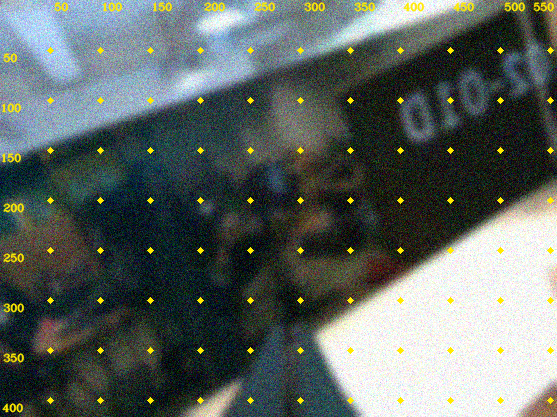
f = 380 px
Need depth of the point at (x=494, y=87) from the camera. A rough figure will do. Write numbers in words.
Seventy-four centimetres.
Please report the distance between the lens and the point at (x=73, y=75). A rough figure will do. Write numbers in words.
Fifty-three centimetres.
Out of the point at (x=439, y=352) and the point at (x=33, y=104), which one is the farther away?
The point at (x=439, y=352).
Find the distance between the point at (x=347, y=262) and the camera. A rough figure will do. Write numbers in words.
Seventy centimetres.
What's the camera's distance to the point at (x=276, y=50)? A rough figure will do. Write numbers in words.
Sixty-one centimetres.
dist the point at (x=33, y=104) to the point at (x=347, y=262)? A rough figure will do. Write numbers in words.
Fifty-five centimetres.
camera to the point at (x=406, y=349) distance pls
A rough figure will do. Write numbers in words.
Sixty-six centimetres.
